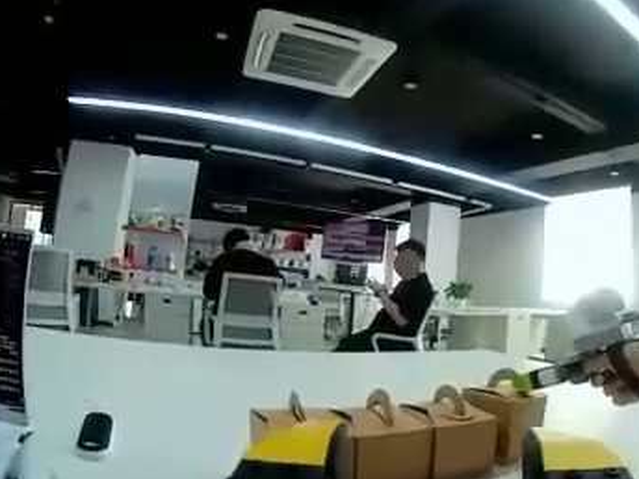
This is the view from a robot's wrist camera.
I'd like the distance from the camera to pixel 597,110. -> 2905 millimeters
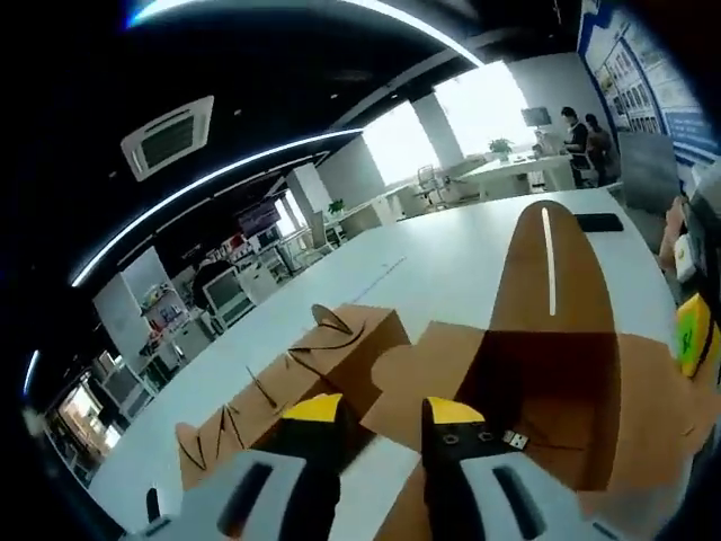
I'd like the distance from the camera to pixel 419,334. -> 319 millimeters
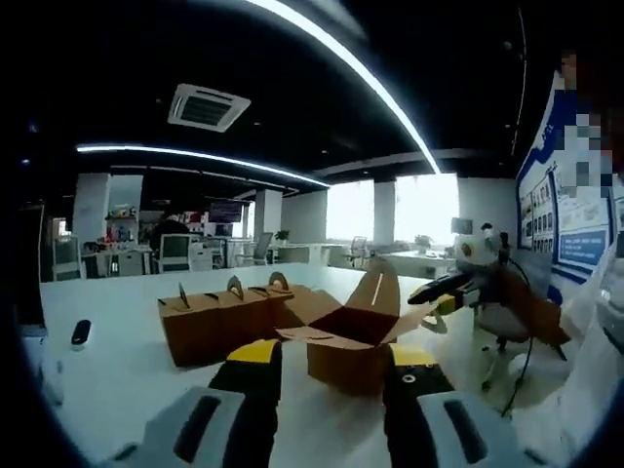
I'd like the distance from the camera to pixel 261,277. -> 903 millimeters
